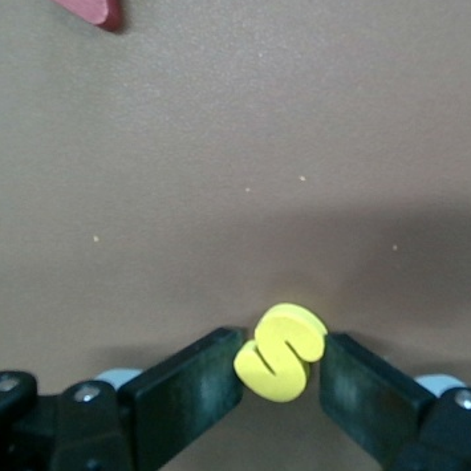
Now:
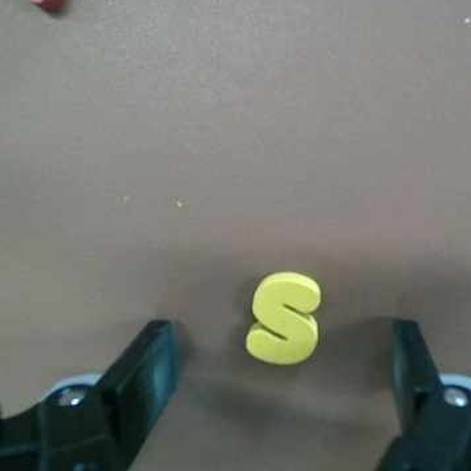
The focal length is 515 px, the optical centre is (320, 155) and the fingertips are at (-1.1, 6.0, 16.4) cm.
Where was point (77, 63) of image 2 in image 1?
[156, 71]
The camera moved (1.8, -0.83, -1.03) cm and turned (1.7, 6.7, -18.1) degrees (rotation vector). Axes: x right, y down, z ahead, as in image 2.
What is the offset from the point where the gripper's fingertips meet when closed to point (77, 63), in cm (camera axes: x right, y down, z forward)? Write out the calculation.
In image 1: (156, 71)
Lens distortion: small
Corrected for the turn = (156, 71) rotated by (-1.7, -6.7, 18.1) degrees = (123, 25)
Disparity in x = 123 - 77 = 46 px
Pixels from centre = 123 - 320 = -197 px
Depth = (focal length * move right - pixels from centre * move ahead) / disparity = (515 * 1.8 - (-197) * (-1.03)) / 46 = (927 - 202.91) / 46 = 724.09 / 46 = 15.7 cm
Right of the camera = (x - centre x) * depth / focal length = (77 - 320) * 15.7 / 515 = -7.4 cm
Down from the camera = (y - centre y) * depth / focal length = (63 - 155) * 15.7 / 515 = -2.8 cm
From the fingertips = (right, down, depth) - fingertips = (-7.4, -2.8, 15.7) - (-1.1, 6.0, 16.4) = (-6.3, -8.8, -0.7) cm
Between the fingers? no
